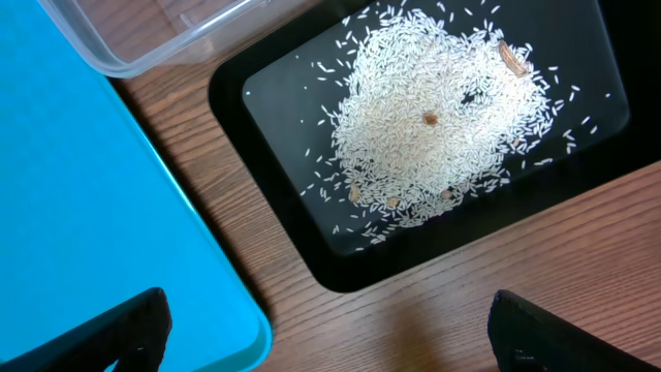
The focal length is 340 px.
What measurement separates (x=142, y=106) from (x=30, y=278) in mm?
207

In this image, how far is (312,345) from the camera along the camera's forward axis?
326 mm

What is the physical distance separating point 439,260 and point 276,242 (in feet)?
0.471

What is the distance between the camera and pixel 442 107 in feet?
0.826

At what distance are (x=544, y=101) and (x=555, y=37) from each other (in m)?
0.044

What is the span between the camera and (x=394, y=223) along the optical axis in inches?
11.10

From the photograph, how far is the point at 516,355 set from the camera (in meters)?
0.082

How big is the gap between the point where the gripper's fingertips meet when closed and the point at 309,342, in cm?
26.0

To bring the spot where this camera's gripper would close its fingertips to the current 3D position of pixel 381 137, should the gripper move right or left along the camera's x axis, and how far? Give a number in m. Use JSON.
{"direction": "right", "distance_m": 0.042}

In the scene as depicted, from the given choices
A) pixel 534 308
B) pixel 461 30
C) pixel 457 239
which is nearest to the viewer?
pixel 534 308

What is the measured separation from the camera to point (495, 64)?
0.794 feet

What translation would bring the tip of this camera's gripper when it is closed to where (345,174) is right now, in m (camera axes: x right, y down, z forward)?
(0.015, -0.043, 0.176)

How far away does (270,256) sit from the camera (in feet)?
0.982

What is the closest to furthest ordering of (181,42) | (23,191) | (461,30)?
(181,42)
(461,30)
(23,191)

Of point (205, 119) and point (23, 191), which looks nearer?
point (205, 119)

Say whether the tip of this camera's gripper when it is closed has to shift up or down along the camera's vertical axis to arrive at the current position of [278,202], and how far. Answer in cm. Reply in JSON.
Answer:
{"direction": "up", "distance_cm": 2.1}

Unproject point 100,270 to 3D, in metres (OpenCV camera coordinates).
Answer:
(-0.210, 0.079, 0.308)

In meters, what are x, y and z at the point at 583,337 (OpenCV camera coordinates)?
(0.051, 0.030, 0.066)

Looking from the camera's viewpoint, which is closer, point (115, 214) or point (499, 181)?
point (499, 181)

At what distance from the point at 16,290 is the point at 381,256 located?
13.74 inches

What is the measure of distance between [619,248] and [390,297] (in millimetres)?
197

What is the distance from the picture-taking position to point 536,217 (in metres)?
0.275

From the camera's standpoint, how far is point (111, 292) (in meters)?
0.315

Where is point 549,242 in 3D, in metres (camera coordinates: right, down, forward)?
(0.189, 0.049, 0.282)

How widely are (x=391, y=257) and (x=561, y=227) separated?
144 mm

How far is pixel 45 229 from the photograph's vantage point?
0.298m

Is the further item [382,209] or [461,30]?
[382,209]
